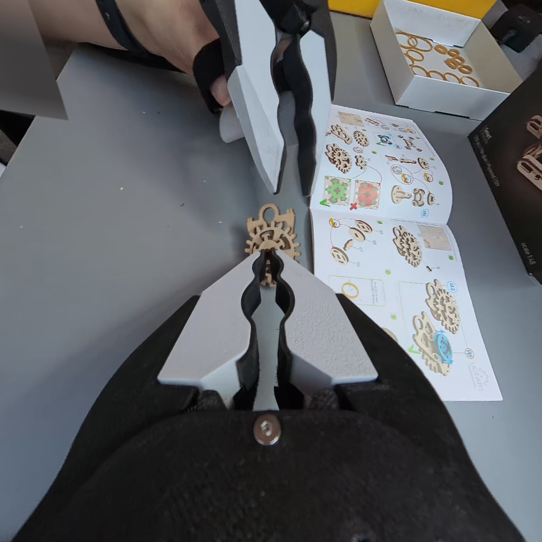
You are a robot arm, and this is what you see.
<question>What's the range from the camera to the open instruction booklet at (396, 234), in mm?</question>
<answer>About 209 millimetres from the camera.</answer>
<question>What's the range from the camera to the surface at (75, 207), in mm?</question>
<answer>About 172 millimetres from the camera.</answer>
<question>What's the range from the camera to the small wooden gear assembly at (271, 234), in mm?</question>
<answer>About 160 millimetres from the camera.</answer>
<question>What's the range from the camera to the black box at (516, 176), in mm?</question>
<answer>About 236 millimetres from the camera.</answer>
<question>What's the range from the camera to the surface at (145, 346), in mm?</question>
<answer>About 73 millimetres from the camera.</answer>
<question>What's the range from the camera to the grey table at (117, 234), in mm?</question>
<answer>About 170 millimetres from the camera.</answer>
